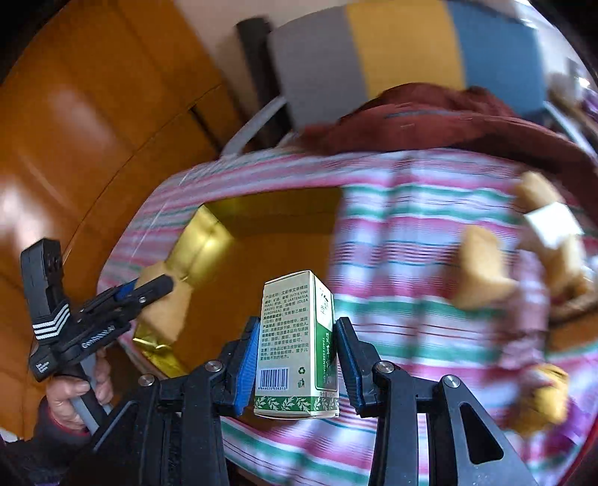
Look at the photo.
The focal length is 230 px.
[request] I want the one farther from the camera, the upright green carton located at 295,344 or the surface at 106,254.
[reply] My answer is the surface at 106,254.
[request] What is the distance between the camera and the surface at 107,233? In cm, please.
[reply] Maybe 69.9 cm.
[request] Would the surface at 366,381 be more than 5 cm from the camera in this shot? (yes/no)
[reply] Yes.
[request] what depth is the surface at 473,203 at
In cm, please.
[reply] Looks like 24.3 cm.
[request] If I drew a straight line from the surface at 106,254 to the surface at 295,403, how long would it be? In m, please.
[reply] roughly 1.013 m
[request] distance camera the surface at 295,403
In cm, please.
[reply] Maybe 8.3 cm.
